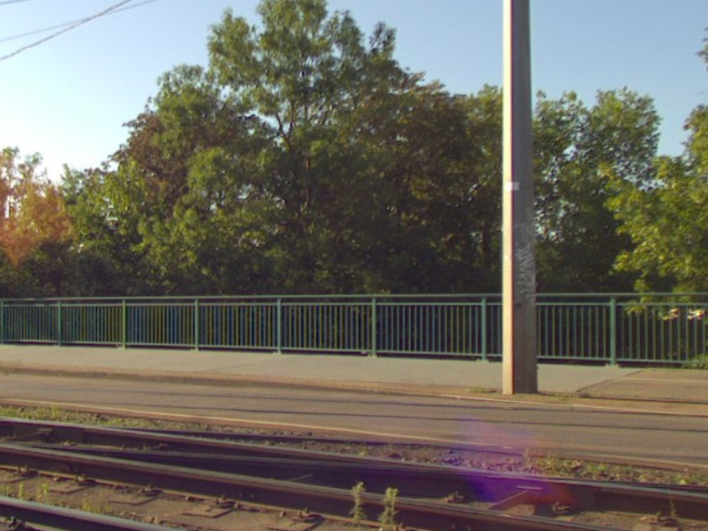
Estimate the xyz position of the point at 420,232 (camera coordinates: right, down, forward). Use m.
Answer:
(2.90, -1.51, 48.71)

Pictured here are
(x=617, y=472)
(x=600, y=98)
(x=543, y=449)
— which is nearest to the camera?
(x=617, y=472)

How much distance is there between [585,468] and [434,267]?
114 ft

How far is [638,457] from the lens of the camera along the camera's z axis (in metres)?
8.67

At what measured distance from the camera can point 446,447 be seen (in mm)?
9134

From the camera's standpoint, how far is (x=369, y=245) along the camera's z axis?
138 ft

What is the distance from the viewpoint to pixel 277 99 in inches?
1620

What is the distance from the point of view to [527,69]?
15223 millimetres

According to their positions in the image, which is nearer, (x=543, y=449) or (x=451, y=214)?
(x=543, y=449)

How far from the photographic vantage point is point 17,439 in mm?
9580

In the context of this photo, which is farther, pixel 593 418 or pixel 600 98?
pixel 600 98

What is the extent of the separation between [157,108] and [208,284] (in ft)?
35.3

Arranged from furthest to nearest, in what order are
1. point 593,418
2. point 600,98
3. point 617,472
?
1. point 600,98
2. point 593,418
3. point 617,472

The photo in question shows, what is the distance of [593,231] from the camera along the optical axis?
46290 millimetres

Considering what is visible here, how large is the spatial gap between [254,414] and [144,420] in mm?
1386

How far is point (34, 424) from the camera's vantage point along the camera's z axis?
1005 cm

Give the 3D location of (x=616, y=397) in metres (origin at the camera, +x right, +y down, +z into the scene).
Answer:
(3.49, 1.77, 14.90)

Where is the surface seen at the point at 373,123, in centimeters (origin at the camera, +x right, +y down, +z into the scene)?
(72, -637, 4796)

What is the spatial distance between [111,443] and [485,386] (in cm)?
836

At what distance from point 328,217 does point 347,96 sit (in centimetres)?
757

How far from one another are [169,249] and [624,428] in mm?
27877

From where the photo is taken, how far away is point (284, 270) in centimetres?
3998

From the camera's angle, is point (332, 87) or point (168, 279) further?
point (332, 87)
